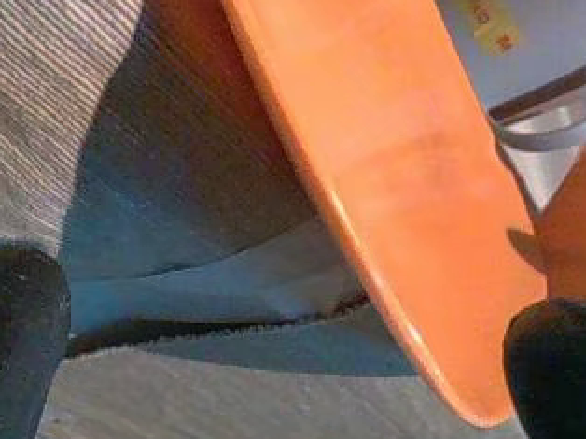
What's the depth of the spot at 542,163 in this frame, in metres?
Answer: 0.367
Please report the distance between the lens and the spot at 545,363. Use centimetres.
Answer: 9.8
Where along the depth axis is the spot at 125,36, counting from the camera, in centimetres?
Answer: 10.8
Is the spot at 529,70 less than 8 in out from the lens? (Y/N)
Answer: N
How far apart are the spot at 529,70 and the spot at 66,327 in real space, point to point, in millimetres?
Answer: 295
